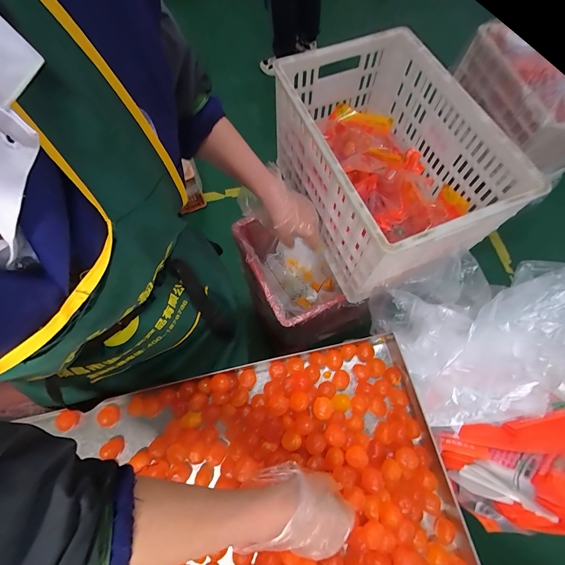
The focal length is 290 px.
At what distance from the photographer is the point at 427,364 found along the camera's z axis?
57.6 centimetres

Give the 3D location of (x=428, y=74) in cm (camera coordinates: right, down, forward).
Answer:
(26.2, -37.3, 52.6)

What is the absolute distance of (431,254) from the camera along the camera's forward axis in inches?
21.18

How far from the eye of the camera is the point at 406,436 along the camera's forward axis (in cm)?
44.7

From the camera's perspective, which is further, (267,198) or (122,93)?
(267,198)

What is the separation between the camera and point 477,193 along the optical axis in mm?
571

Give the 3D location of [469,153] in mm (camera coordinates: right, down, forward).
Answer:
(350, -240, 548)

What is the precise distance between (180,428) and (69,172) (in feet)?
1.343

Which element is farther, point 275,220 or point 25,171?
point 275,220

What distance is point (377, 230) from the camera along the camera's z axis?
0.436m

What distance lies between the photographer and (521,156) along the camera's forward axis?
486 millimetres

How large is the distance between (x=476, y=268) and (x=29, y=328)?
27.65 inches

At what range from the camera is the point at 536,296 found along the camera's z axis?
1.778 ft

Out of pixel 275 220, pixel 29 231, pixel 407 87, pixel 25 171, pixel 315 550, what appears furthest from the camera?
pixel 407 87

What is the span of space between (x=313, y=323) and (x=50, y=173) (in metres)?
0.684

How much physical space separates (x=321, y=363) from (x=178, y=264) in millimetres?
286

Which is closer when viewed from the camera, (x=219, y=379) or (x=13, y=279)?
(x=13, y=279)

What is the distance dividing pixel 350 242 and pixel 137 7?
419mm

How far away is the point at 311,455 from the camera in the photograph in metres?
0.434

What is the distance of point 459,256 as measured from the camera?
1.885 ft

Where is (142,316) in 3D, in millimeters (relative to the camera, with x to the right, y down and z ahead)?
(-189, 46, 391)

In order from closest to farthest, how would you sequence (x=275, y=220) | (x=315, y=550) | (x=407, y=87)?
(x=315, y=550) < (x=275, y=220) < (x=407, y=87)

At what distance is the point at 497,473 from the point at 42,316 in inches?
28.71
